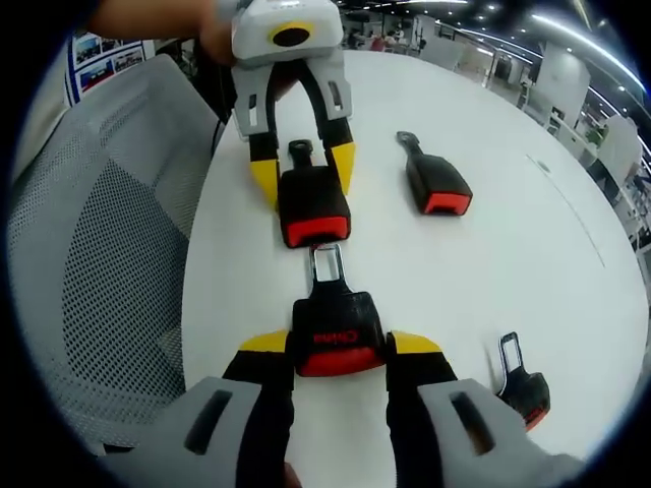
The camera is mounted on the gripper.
| which nearer point [457, 130] vs point [215, 210] | Point [215, 210] |
| distance from camera to point [206, 203] | 19.7 centimetres |
| point [273, 268] or point [495, 196] nearer camera | Point [273, 268] |
| point [225, 366] distance to camera | 11.2 centimetres |
| depth at point [252, 92] | 12.6 centimetres |
